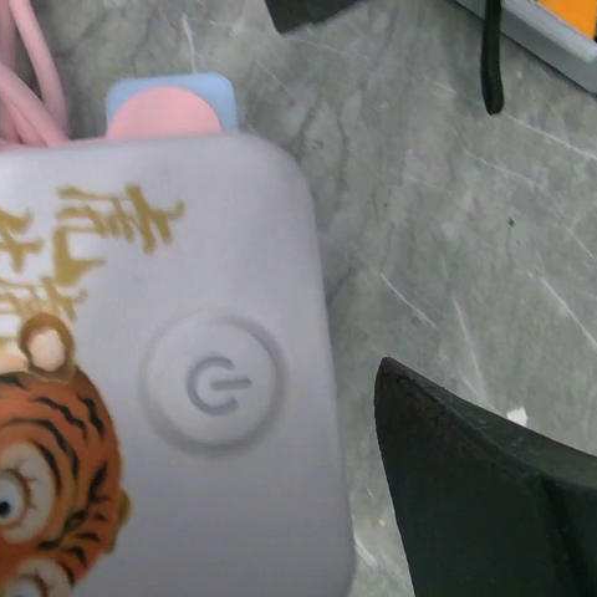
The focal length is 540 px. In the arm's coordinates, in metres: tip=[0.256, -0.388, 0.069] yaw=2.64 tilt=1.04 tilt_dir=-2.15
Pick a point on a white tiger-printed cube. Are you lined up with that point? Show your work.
White tiger-printed cube: pixel (57, 373)
Going straight down, the gripper lands at: (214, 364)
Offset right in the picture ≈ -0.023 m
Offset up in the picture ≈ -0.004 m
Picture right, in the arm's axes = (cos(yaw), sin(yaw)) = (cos(2.64), sin(2.64)) = (-0.877, 0.481)
Picture up, in the arm's axes = (-sin(yaw), cos(yaw)) = (-0.481, -0.877)
Move = offset right × picture right + offset up × picture up = -0.023 × (-0.877, 0.481) + (-0.004) × (-0.481, -0.877) = (0.022, -0.008) m
Goal = tip + move = (0.256, -0.388) + (0.022, -0.008) = (0.278, -0.396) m
Distance to move = √(0.022² + (-0.008)²) = 0.023 m
Lined up (within 0.02 m)? 0.023 ≥ 0.02, so no
